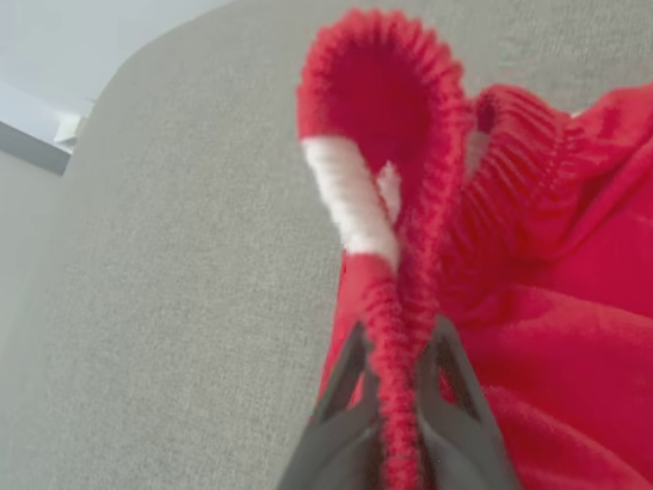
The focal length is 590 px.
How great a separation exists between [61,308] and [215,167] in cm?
21.3

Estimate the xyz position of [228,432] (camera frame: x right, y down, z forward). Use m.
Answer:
(-0.047, 0.089, 0.282)

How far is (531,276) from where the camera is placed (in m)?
0.167

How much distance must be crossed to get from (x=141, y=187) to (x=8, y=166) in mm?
789

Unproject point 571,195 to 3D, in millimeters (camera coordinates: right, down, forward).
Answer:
(73, -15, 169)

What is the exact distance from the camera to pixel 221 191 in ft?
1.244

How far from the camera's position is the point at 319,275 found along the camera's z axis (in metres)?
0.272

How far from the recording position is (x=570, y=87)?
214mm

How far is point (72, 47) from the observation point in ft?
2.995

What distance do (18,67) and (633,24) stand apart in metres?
1.039

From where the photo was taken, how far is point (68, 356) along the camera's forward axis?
469 millimetres

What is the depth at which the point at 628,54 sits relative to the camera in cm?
20.2

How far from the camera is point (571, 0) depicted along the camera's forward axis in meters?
0.236

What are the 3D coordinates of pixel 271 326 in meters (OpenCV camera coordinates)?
(-0.026, 0.039, 0.285)

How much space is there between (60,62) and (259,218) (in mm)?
768

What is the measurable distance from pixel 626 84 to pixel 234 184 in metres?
0.235

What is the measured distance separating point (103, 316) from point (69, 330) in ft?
0.197

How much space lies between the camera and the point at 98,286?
47.2 centimetres
